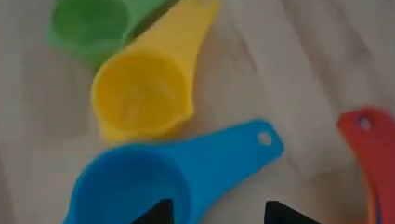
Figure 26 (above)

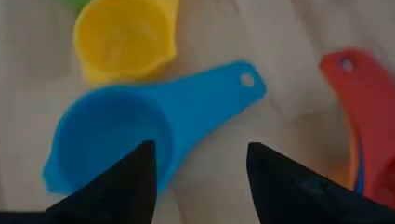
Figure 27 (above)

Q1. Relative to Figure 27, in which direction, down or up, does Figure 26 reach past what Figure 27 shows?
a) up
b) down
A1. a) up

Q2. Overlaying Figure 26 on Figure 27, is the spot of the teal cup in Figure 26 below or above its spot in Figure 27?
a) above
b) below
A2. b) below

